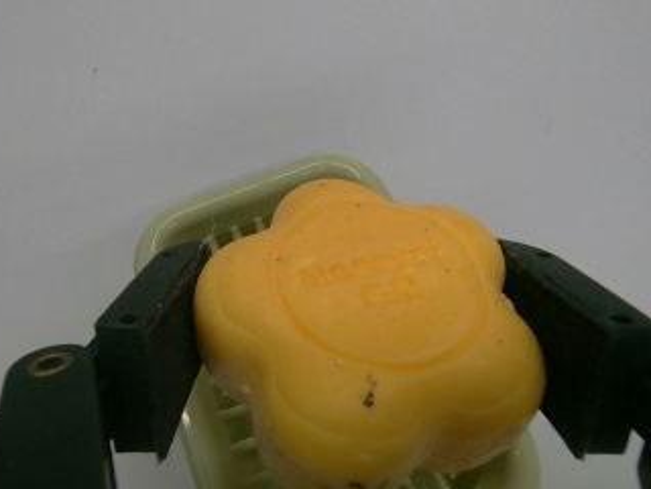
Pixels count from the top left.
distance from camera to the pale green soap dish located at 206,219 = 0.144 m
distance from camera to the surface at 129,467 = 0.136 m
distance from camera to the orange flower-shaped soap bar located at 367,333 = 0.067 m
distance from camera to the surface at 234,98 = 0.202 m
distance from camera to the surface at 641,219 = 0.183 m
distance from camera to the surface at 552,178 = 0.190 m
